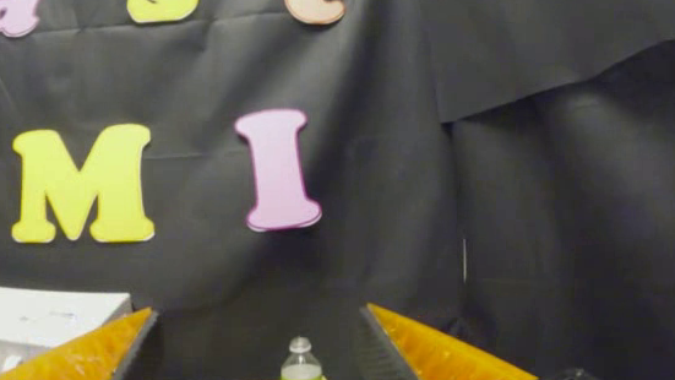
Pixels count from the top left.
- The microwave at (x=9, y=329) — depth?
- The microwave at (x=9, y=329) sits about 36.3 cm away.
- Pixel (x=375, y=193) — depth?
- Pixel (x=375, y=193) sits about 92.0 cm away.
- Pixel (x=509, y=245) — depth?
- Pixel (x=509, y=245) sits about 78.6 cm away.
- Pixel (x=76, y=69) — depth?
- Pixel (x=76, y=69) sits about 72.7 cm away.
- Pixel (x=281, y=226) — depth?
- Pixel (x=281, y=226) sits about 82.1 cm away.
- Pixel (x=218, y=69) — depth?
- Pixel (x=218, y=69) sits about 83.3 cm away.
